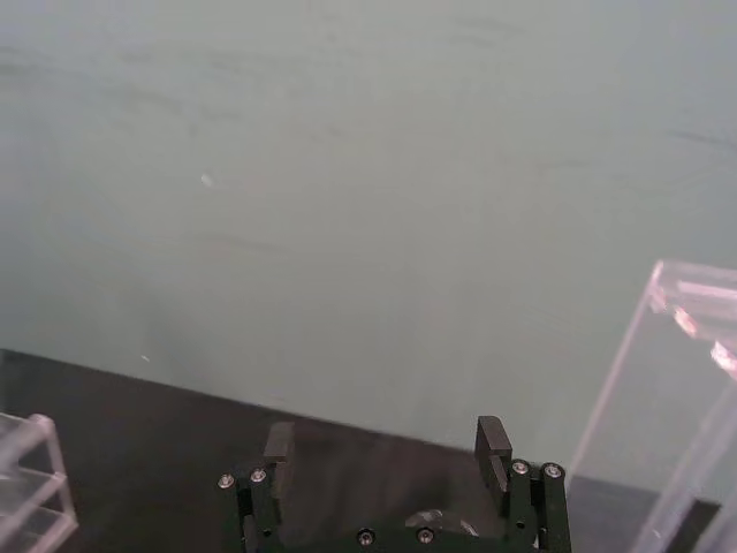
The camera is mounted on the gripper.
Any idea how far the surface at (x=323, y=417) is from the surface at (x=346, y=192)? Answer: 426 millimeters
distance from camera to the surface at (x=323, y=417)? Answer: 830 millimeters
The surface at (x=651, y=339) or the surface at (x=622, y=104), farther from camera? Answer: the surface at (x=651, y=339)
Could you estimate how far the surface at (x=708, y=174) is from the camera? Answer: 530 millimeters
Estimate the camera's range to the surface at (x=67, y=53). Answer: 621 millimeters
What is the Euclidean distance between the surface at (x=651, y=339) and the surface at (x=422, y=189)? Answer: 387 millimeters
Give me the range from the camera to the surface at (x=346, y=192). Answer: 633 millimeters
Distance between the surface at (x=708, y=174) and the surface at (x=622, y=104) please Answer: 134 millimeters
